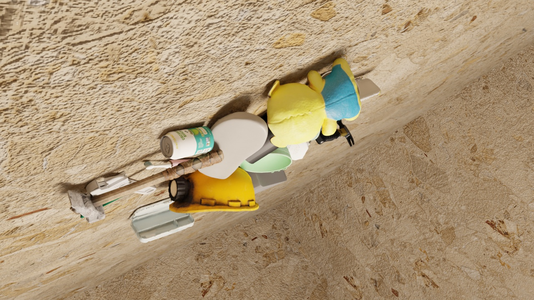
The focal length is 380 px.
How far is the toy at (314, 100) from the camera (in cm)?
80.4
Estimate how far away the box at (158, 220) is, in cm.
123.9
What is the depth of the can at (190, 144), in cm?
76.6
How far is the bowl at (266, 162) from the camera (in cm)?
108.7
